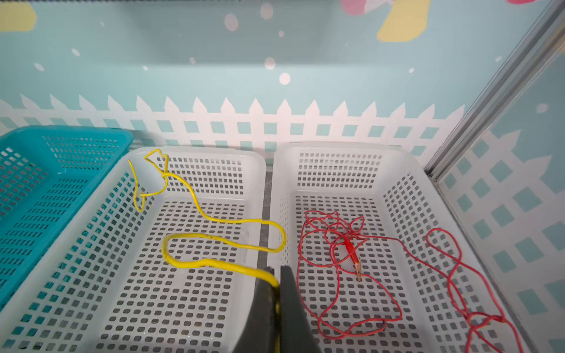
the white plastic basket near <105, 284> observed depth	29.9 cm.
